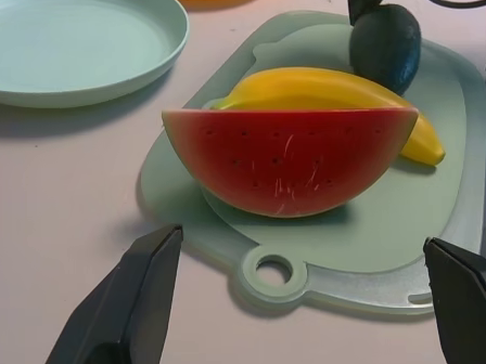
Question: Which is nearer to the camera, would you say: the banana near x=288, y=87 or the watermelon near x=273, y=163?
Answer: watermelon

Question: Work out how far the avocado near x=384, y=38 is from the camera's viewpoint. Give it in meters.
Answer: 0.337

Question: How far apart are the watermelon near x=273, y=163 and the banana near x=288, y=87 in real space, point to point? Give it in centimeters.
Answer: 10.8

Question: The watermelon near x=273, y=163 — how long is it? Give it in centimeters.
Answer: 11.3

